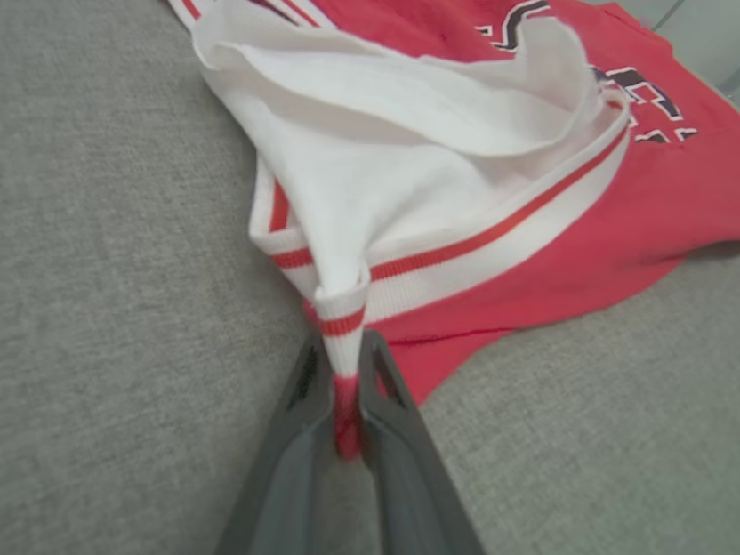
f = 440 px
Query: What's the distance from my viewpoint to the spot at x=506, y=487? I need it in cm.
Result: ~10.2 centimetres
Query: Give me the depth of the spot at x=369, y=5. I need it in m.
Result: ~0.196 metres
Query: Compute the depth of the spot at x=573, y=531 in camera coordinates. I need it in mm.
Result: ~104 millimetres
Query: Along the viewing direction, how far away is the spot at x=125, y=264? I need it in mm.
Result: ~93 millimetres
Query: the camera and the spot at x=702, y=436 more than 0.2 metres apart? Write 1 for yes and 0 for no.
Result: 0
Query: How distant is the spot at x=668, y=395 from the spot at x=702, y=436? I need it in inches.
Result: ~0.7 inches
